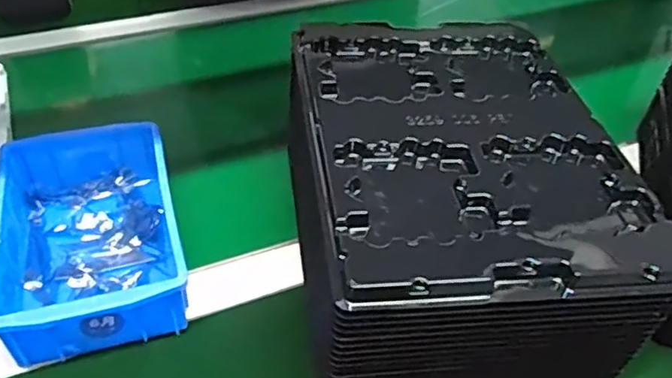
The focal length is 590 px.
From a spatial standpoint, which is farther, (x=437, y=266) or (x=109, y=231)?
(x=109, y=231)

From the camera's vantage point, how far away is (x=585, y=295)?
34.3cm

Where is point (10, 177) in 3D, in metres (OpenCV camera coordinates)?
(-0.272, -0.009, 0.476)

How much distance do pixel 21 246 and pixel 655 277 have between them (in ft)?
1.49

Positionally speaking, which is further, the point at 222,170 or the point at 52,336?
the point at 222,170

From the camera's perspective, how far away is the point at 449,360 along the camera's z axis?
0.37 metres

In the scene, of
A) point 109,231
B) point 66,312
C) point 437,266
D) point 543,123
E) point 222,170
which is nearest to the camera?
point 437,266

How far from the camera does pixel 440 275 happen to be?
1.047 ft

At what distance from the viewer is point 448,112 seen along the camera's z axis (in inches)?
17.02

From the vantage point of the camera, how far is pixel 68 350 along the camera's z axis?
0.41 m

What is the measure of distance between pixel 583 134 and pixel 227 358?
299mm

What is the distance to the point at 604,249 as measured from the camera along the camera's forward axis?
343 mm

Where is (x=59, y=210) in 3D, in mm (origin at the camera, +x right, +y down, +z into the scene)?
(-248, 20, 515)

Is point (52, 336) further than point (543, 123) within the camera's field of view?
No

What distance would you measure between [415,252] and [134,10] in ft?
2.16

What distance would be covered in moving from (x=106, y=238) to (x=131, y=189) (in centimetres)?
7.1

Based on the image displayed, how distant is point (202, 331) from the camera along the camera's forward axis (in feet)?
1.43

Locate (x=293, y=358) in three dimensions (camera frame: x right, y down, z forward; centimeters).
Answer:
(-3.1, 12.3, 42.3)

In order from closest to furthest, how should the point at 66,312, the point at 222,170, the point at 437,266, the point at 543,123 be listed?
the point at 437,266 < the point at 66,312 < the point at 543,123 < the point at 222,170

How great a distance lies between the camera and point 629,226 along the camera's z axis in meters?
0.37

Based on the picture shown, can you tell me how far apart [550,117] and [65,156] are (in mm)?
406

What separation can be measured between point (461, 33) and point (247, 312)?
0.997ft

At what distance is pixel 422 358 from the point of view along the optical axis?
1.185 ft
